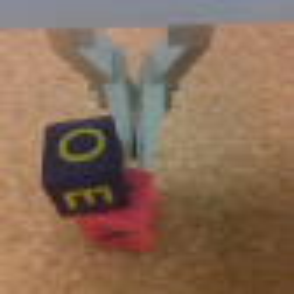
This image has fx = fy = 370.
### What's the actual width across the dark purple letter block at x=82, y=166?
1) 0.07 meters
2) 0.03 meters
2

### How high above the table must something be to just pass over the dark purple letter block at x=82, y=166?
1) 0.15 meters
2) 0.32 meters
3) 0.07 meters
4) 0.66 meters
3

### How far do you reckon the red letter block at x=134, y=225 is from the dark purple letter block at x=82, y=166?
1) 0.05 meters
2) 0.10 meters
1

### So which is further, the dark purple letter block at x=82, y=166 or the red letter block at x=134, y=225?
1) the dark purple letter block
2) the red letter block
2

